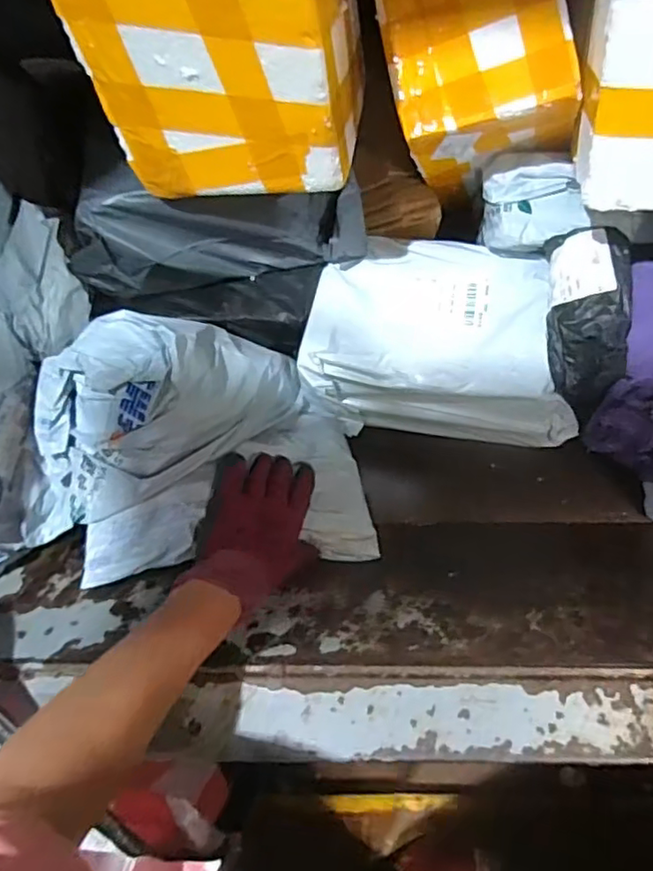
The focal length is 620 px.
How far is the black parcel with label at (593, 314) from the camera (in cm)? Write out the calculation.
Edges: (583, 230), (583, 426)
Physical span ≈ 20.4 cm
Span in the image = 426 − 230 = 196 px
Depth = focal length × physical span ÷ span in the image = 620 × 20.4 ÷ 196 = 64.5 cm
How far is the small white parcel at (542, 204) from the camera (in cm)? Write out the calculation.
Edges: (480, 223), (592, 222)
Physical span ≈ 12.4 cm
Span in the image = √((592 − 480)² + (223 − 222)²) = 112 px
Depth = focal length × physical span ÷ span in the image = 620 × 12.4 ÷ 112 = 68.6 cm
